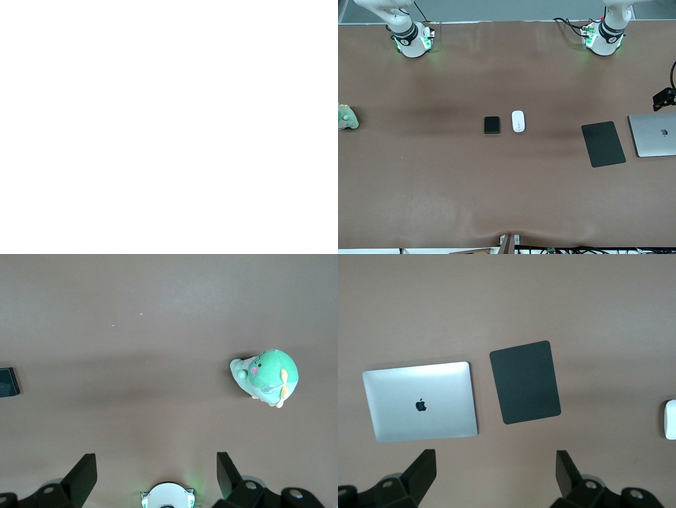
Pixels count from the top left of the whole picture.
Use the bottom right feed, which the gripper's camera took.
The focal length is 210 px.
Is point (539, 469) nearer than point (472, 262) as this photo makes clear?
No

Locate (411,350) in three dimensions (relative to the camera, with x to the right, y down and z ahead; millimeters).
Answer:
(-268, -90, 560)

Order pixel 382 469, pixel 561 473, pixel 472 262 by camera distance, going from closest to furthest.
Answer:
pixel 561 473
pixel 472 262
pixel 382 469

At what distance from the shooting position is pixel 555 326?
53.4 cm

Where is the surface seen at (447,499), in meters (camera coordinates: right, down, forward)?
(-0.190, 0.358, 0.628)

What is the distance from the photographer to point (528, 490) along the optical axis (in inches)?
24.08

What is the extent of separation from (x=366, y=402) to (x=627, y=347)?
74.3 cm

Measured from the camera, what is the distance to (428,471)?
13.8 cm

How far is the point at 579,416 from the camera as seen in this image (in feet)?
1.868

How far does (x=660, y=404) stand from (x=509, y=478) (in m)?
0.474

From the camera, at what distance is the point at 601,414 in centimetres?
56.7

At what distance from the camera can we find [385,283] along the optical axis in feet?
1.755

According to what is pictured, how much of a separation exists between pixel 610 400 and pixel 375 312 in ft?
2.243

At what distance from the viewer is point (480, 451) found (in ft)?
1.962

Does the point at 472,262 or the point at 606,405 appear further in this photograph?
the point at 606,405

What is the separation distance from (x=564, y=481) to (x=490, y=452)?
497 millimetres

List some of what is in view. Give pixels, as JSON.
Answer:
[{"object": "mouse", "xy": [670, 419]}]

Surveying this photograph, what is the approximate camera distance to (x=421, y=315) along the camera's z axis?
1.785 feet
